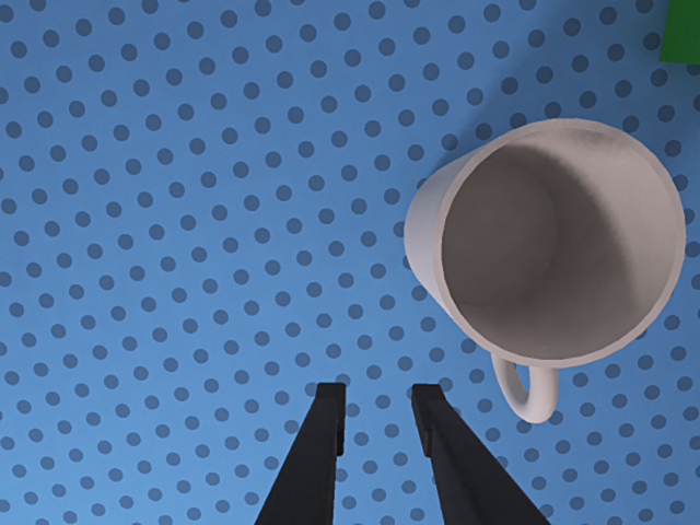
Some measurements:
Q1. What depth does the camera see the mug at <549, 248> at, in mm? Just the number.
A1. 212

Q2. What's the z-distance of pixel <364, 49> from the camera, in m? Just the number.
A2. 0.205

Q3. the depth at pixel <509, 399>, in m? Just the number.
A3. 0.182

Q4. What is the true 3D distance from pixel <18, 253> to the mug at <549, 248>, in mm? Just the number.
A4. 291

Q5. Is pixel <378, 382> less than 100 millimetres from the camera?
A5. nope

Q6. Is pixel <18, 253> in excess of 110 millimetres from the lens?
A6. yep

